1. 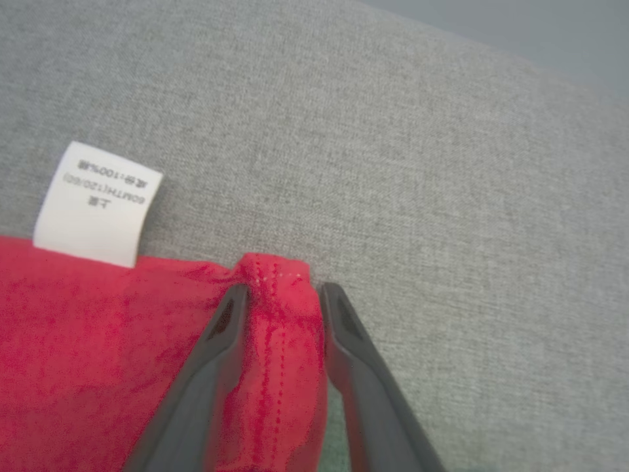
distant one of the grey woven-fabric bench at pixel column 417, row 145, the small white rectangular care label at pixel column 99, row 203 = grey woven-fabric bench
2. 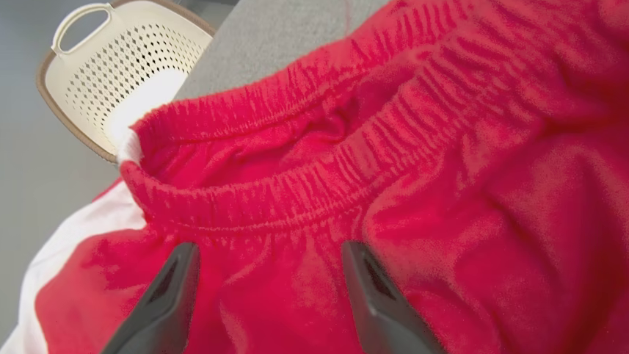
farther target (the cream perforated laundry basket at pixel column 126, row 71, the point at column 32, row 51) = point at column 32, row 51
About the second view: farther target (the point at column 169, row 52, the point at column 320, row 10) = point at column 169, row 52
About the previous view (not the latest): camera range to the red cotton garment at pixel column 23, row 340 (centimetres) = 7.7
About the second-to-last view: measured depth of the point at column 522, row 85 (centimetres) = 16.3
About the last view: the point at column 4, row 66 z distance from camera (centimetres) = 87.5
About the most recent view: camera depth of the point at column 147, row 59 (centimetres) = 61.5
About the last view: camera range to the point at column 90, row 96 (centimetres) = 58.0
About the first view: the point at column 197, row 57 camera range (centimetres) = 11.9
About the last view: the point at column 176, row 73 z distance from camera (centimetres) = 63.0
